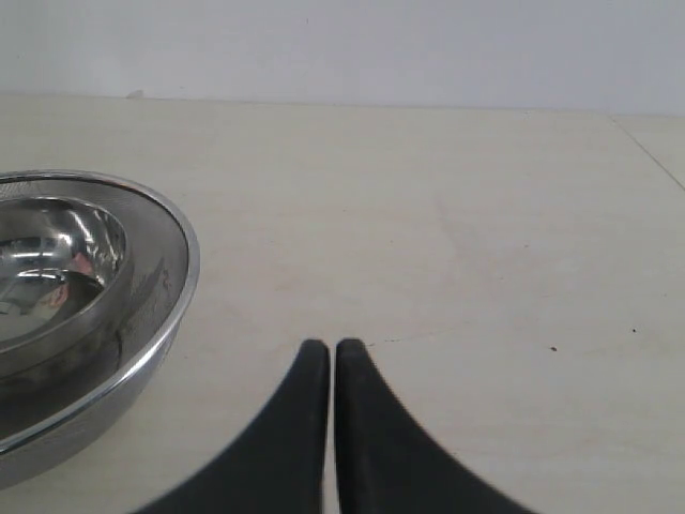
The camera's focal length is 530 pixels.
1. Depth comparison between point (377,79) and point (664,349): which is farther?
Point (377,79) is the farther one.
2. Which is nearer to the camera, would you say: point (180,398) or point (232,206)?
That's point (180,398).
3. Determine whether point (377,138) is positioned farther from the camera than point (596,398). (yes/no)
yes
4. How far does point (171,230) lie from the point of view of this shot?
It's about 324 mm away.
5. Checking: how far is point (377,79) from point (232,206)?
Just about 276 mm.
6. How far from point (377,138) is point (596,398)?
That's roughly 353 mm.
